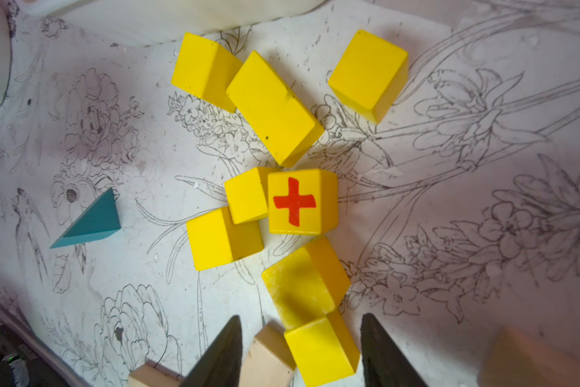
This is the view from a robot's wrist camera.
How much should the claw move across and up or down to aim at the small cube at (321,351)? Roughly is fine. right: 10 mm; down: 33 mm
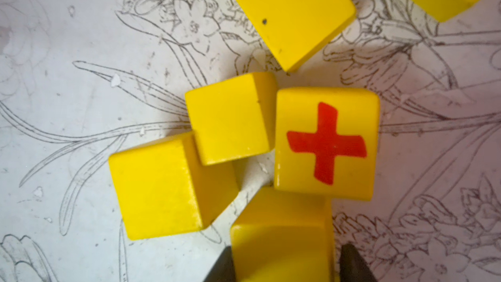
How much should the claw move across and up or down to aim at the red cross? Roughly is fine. right: 11 mm; up: 46 mm
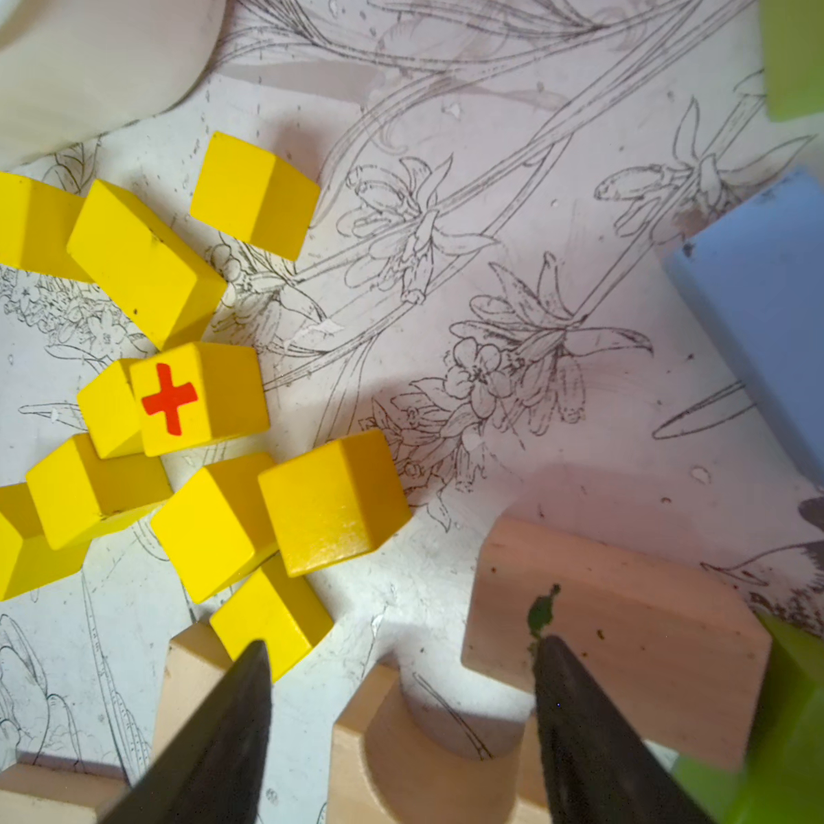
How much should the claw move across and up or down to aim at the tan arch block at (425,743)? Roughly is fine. right: 7 mm; down: 67 mm
